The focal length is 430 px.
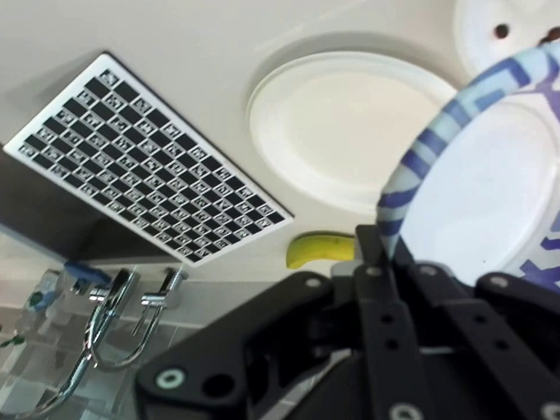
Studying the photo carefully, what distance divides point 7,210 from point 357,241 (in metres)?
1.34

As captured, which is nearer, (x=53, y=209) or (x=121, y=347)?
(x=121, y=347)

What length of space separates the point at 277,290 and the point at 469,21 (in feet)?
0.78

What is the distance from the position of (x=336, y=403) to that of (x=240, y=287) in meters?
0.87

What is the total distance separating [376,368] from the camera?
0.08m

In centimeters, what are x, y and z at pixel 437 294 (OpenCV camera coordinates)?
(4.2, 2.3, 11.2)

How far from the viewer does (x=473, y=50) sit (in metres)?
0.28

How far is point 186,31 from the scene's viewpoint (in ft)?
1.19

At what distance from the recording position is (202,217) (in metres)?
0.61

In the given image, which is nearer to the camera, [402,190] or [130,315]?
[402,190]

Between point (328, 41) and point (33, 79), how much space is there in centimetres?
36.1

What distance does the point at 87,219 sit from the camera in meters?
1.15

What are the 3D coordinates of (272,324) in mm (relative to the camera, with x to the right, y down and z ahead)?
(-2, 27, 102)

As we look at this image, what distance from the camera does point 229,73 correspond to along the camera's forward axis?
0.39 m

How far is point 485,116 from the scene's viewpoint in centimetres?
15.3

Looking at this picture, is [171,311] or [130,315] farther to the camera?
[130,315]

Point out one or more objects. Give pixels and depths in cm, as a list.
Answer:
- banana [322, 250]: 60.6 cm
- big plate [352, 123]: 39.3 cm

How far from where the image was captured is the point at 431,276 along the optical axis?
0.12 meters
